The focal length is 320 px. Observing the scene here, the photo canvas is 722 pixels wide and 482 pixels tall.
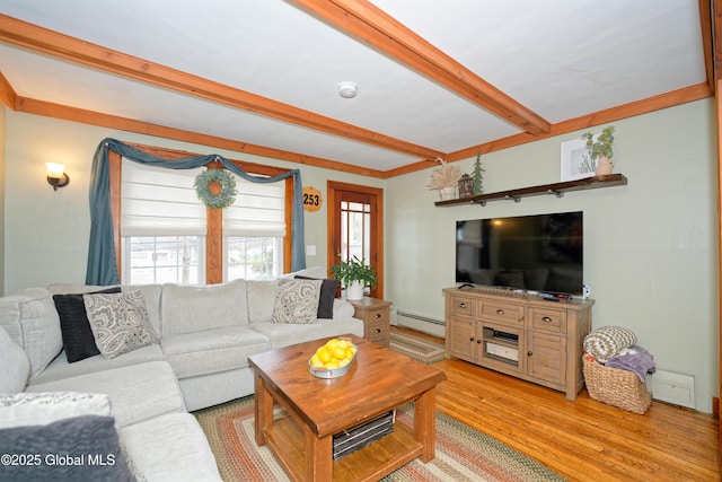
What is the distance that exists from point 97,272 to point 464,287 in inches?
142

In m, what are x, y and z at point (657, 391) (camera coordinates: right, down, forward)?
(2.35, 1.19, 2.50)

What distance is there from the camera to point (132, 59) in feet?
6.56

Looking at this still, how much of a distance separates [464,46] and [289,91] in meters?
1.30

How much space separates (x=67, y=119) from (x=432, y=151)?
3667 millimetres

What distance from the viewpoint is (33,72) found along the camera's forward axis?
2.18 m

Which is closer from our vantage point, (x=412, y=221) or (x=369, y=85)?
(x=369, y=85)

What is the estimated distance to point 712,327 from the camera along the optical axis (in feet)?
7.66

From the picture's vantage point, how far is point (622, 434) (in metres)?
2.09

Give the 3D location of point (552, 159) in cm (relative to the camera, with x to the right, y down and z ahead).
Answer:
(192, -82, 317)

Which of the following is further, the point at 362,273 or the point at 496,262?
the point at 362,273

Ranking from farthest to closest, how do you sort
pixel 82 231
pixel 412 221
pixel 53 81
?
pixel 412 221
pixel 82 231
pixel 53 81

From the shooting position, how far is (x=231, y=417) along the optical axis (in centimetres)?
230

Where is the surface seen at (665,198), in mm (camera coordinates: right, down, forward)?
(2424, -342, 2514)

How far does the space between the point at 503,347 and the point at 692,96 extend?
247 centimetres

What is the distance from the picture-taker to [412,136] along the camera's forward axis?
3459 millimetres

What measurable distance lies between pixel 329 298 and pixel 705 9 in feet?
10.2

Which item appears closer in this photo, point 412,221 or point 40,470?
point 40,470

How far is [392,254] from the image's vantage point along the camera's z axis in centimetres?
499

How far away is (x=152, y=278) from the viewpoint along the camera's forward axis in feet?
10.6

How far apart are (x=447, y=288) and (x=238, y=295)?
2345 mm

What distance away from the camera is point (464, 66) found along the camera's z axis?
211 cm

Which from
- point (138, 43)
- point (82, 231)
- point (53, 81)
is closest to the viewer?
point (138, 43)
